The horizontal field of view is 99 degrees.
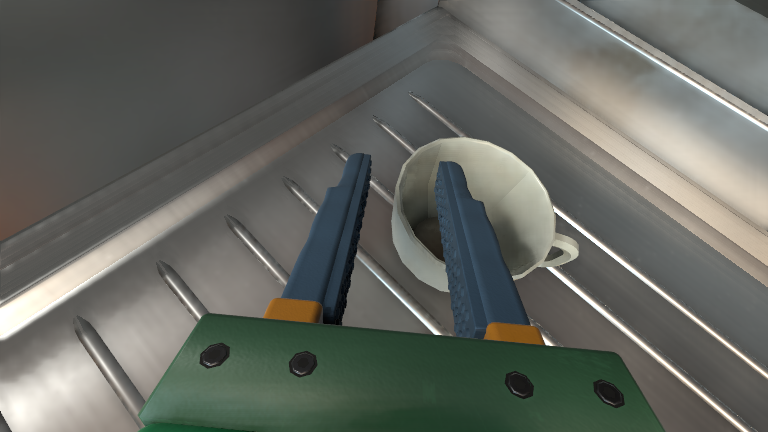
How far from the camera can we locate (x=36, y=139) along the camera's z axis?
23.5cm

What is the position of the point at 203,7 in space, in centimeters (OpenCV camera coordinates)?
(-14.2, -16.4, 25.8)

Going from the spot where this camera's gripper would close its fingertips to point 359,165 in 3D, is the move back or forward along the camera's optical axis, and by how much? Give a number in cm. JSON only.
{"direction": "back", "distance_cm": 1.8}

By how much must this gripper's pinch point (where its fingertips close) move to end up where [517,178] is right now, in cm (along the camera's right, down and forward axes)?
(6.6, 0.1, 2.1)

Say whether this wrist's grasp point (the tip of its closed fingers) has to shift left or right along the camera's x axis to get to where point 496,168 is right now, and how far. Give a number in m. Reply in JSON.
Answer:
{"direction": "right", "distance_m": 0.056}

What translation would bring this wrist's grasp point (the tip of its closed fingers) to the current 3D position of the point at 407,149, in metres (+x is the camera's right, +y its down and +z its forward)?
(0.008, -0.030, 0.089)

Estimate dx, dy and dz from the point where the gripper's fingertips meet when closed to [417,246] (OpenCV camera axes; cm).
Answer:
(0.5, 3.6, -1.7)

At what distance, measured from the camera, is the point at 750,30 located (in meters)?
0.217

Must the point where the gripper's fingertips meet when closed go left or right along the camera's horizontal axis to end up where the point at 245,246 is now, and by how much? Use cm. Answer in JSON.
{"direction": "left", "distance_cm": 9.6}

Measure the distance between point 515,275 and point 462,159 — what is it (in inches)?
3.04

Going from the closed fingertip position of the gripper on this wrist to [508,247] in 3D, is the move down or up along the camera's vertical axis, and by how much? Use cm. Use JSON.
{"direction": "down", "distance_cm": 4.1}

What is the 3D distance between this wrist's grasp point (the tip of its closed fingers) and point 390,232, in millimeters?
65

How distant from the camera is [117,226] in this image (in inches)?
7.56

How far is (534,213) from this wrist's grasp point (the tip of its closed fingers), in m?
0.077

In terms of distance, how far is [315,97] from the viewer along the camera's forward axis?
25.9cm

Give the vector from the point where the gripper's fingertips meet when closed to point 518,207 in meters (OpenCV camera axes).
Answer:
(0.069, 0.017, 0.026)

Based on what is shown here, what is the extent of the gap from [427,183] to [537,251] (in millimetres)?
78

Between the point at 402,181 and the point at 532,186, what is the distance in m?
0.074

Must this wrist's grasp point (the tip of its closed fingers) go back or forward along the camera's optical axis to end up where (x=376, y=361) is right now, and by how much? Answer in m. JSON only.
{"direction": "back", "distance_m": 0.109}

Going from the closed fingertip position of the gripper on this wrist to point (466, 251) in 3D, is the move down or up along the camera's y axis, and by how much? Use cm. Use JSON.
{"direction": "down", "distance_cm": 3.3}
